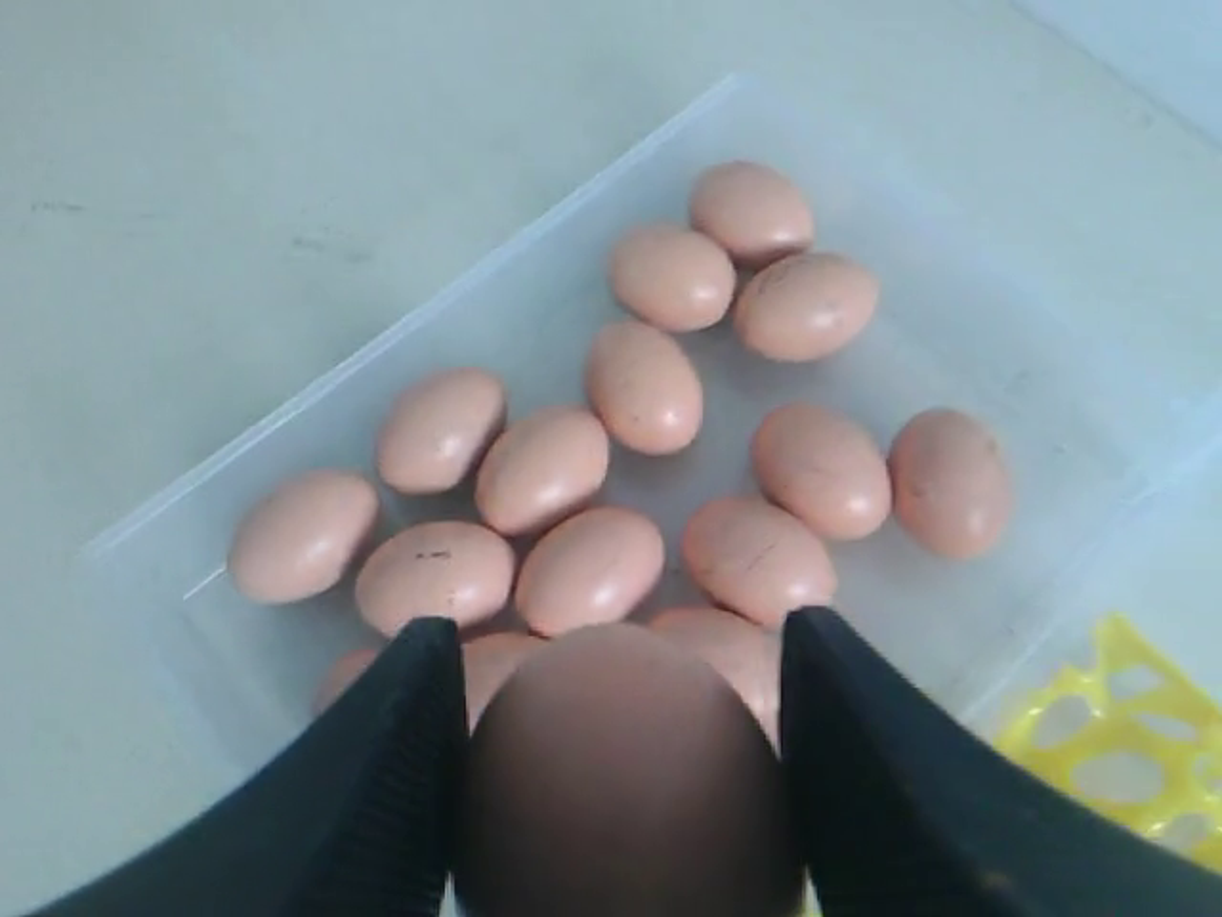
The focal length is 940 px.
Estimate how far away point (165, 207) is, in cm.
44.6
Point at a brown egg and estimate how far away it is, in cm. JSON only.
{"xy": [294, 545], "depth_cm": 33.5}
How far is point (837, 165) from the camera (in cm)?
39.4
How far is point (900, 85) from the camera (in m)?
0.464
